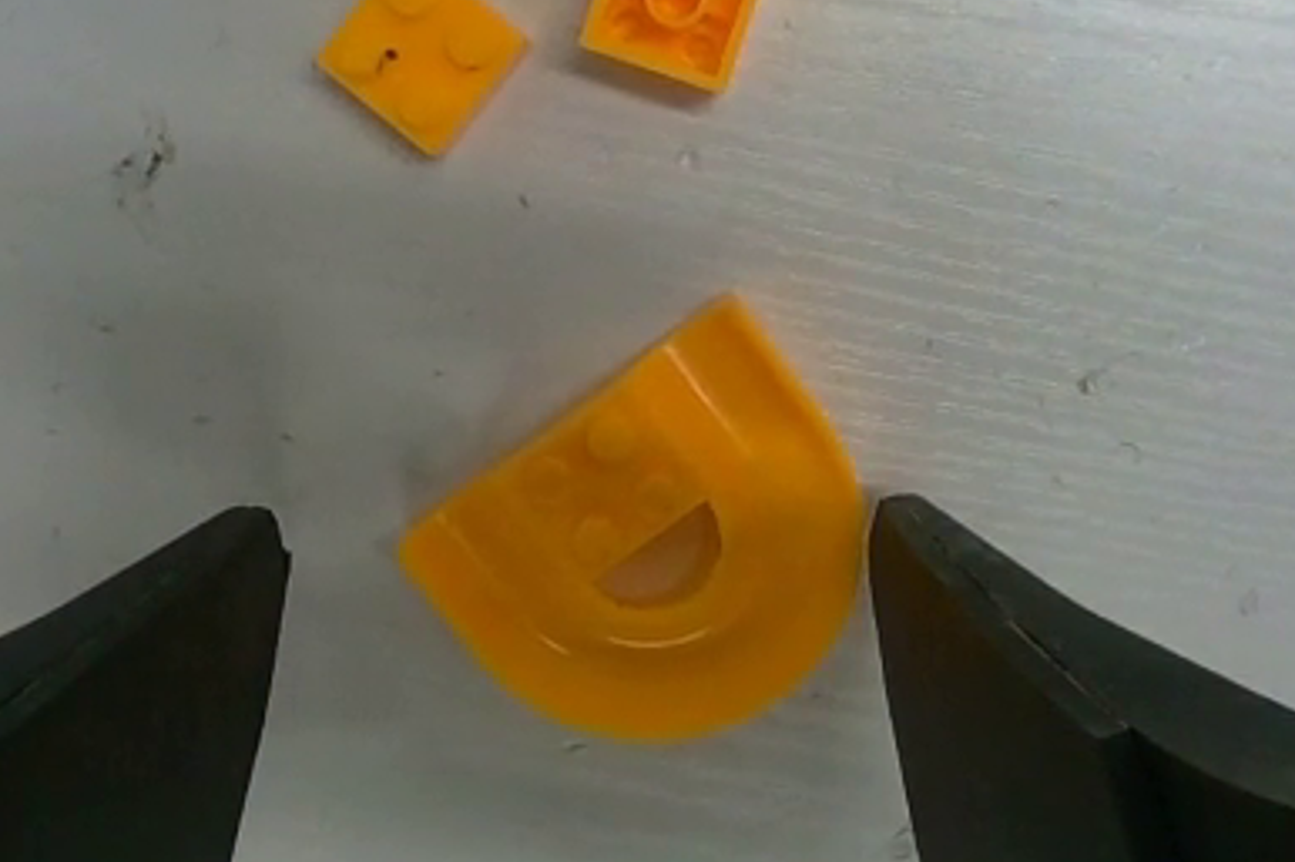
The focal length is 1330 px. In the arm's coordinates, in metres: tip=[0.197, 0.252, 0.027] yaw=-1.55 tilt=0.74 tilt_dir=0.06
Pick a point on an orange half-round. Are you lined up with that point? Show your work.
Orange half-round: pixel (642, 568)
Going straight down, the gripper lands at: (576, 523)
Error right in the picture ~ 0.007 m
Error up in the picture ~ -0.006 m
Picture right, in the arm's axes = (cos(yaw), sin(yaw)) = (cos(-1.55), sin(-1.55)) = (0.021, -1.000)
Picture up, in the arm's axes = (-sin(yaw), cos(yaw)) = (1.000, 0.021)
Move = error right * picture right + error up * picture up = 0.007 * (0.021, -1.000) + (-0.006) * (1.000, 0.021) = (-0.006, -0.007) m
Goal = tip + move = (0.197, 0.252) + (-0.006, -0.007) = (0.191, 0.245) m
Length of the move = sqrt((-0.006)**2 + (-0.007)**2) = 0.009 m
Lined up (within 0.02 m)? 0.009 < 0.02, so yes
